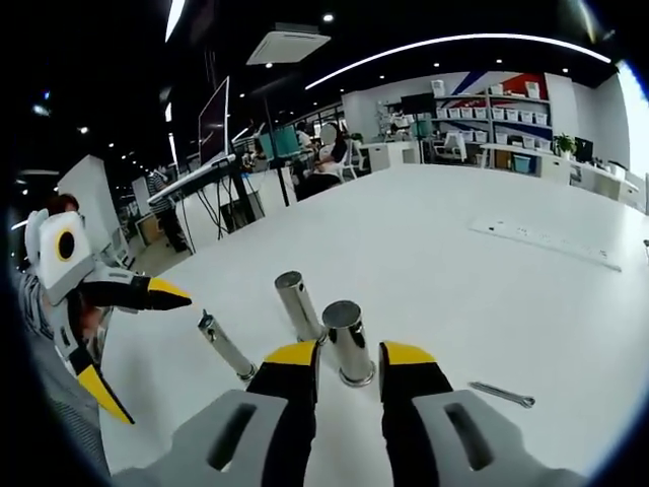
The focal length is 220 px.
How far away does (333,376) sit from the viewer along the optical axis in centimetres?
13.4

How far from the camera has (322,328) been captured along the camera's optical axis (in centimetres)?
17.4

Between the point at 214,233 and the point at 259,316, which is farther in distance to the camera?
the point at 214,233

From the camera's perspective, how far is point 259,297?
0.23 m

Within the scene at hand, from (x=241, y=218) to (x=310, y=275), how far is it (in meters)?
2.37

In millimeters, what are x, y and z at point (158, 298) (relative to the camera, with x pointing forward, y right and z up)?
(145, -167, -47)

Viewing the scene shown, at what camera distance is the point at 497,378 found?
9.5cm

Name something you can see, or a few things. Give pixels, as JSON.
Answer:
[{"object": "loose cotter pin", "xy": [503, 394]}]

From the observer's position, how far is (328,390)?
12.5 cm

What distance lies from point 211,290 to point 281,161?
161.1cm

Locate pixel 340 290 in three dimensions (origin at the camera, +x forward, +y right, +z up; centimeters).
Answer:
(22.2, 0.3, -4.4)

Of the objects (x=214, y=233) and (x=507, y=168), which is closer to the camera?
(x=214, y=233)

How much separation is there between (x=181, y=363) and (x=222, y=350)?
0.310 ft

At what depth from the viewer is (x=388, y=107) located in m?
4.65

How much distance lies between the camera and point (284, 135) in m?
1.53

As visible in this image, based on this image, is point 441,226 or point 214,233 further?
point 214,233

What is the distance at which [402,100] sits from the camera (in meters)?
3.05

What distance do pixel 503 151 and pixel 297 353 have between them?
503.0 centimetres
